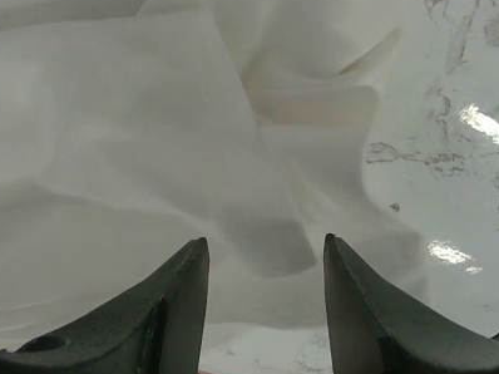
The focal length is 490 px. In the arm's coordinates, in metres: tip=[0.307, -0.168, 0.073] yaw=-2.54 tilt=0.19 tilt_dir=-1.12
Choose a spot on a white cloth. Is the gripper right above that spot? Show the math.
White cloth: at (43, 160)
Going straight down, the gripper lands at: (261, 165)
Offset right in the picture ≈ -0.084 m
Offset up in the picture ≈ -0.003 m
Picture right, in the arm's axes = (cos(yaw), sin(yaw)) = (cos(-2.54), sin(-2.54)) = (-0.824, -0.566)
Picture up, in the arm's axes = (-sin(yaw), cos(yaw)) = (0.566, -0.824)
Move = offset right · picture right + offset up · picture up = -0.084 · (-0.824, -0.566) + (-0.003) · (0.566, -0.824) = (0.068, 0.050) m
Target = tip + move = (0.307, -0.168) + (0.068, 0.050) = (0.375, -0.118) m
Length of the move = √(0.068² + 0.050²) = 0.084 m
Lined up (within 0.02 m)? 0.084 ≥ 0.02, so no
